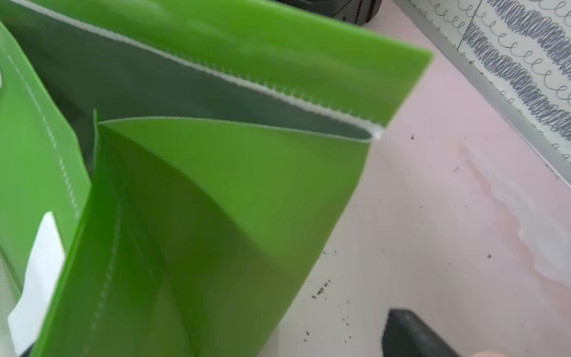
Point column 477, row 130 appears at a camera distance of 419 mm.
Point column 191, row 5 appears at a camera distance of 70 mm.
Measured in 3D, the distance from point column 441, row 164 to point column 74, row 299 is 380 mm.
